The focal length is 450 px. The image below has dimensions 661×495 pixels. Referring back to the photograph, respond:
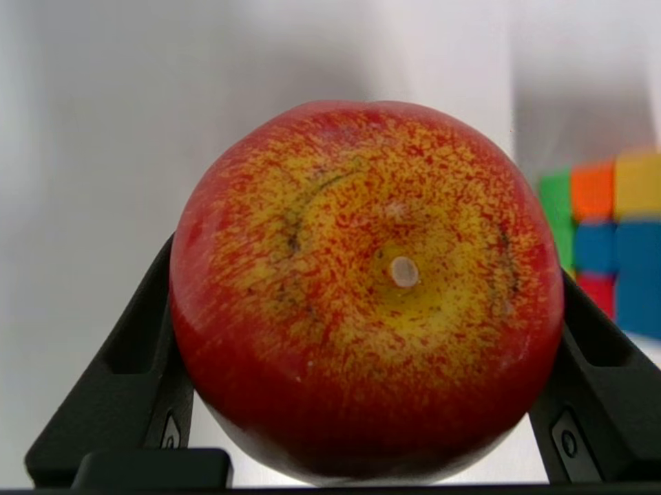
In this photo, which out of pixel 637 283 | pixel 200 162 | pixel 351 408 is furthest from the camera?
pixel 200 162

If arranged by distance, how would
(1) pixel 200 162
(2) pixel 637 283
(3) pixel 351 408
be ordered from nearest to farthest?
(3) pixel 351 408
(2) pixel 637 283
(1) pixel 200 162

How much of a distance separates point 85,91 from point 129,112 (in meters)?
0.016

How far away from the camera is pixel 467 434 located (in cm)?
6.6

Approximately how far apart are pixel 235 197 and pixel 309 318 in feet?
0.077

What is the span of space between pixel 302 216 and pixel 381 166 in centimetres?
1.6

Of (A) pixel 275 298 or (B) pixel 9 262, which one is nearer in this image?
(A) pixel 275 298

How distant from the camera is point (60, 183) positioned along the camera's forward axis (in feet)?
0.484

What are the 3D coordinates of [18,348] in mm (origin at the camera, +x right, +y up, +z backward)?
(-105, -34, -145)

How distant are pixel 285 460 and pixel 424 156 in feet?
0.181

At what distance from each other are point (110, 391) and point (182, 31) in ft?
0.429

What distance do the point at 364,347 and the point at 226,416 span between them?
0.026 meters

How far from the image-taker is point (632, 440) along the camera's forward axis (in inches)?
2.54

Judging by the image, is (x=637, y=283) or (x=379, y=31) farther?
(x=379, y=31)

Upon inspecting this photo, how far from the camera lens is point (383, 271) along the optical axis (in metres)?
0.071

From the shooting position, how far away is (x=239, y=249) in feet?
0.227

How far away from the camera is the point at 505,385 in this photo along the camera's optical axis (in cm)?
6.8

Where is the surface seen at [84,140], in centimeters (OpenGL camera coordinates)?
(-8.4, 3.6, -14.9)

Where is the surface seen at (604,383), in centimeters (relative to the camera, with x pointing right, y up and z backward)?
(4.5, -2.3, -7.3)

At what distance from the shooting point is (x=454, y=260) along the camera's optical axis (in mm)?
72

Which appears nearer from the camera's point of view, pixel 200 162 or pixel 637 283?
pixel 637 283

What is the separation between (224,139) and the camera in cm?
15.6

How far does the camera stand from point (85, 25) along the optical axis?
0.149 meters
